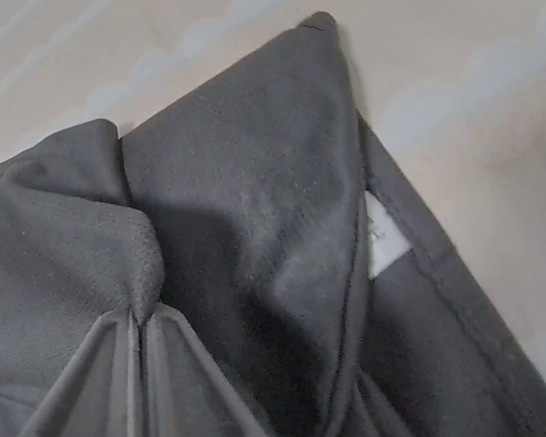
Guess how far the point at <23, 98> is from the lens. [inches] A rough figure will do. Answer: 7 inches
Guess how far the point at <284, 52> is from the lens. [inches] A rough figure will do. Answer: 4 inches
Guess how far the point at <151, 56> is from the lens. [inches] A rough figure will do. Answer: 6 inches
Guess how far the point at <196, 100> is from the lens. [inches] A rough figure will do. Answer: 5 inches
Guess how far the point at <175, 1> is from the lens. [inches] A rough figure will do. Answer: 6 inches
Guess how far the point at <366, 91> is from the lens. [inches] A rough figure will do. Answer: 5 inches
